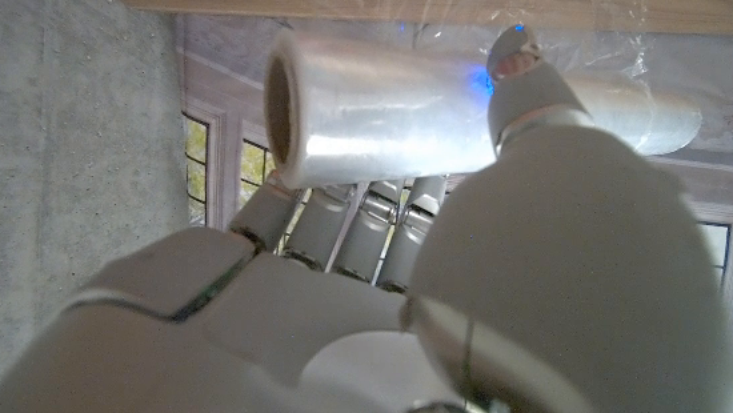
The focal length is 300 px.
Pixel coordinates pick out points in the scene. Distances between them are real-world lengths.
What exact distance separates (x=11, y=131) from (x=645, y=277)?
2.287 ft

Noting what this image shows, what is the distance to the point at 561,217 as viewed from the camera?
0.053 metres

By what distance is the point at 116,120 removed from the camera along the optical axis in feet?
1.938

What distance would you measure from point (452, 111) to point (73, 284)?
734 mm

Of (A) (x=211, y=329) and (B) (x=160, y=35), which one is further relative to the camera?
(B) (x=160, y=35)

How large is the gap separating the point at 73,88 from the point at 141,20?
21.2cm

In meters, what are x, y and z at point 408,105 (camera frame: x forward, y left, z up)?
(0.102, -0.014, 0.032)

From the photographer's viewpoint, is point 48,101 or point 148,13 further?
point 148,13

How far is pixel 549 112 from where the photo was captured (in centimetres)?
8.4

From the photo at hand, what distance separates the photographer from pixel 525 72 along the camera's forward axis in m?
0.098

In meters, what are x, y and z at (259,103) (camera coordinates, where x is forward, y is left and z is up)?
(0.593, 0.216, 0.191)

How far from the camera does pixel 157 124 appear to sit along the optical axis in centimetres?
69.0

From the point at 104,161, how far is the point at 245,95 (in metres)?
0.298

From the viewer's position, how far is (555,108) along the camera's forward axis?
0.085 m

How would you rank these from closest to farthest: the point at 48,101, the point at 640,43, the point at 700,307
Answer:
the point at 700,307, the point at 48,101, the point at 640,43

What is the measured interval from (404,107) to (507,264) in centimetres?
6.5

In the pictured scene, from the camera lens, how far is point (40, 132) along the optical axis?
0.469m

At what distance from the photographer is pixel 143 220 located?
0.673 meters

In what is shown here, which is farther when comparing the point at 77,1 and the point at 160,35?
the point at 160,35

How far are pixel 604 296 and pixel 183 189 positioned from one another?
0.895 m

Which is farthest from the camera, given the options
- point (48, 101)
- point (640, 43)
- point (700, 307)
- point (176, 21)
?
point (176, 21)

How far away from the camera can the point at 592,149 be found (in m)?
0.061

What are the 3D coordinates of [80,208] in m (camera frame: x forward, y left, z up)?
(0.537, 0.524, -0.004)
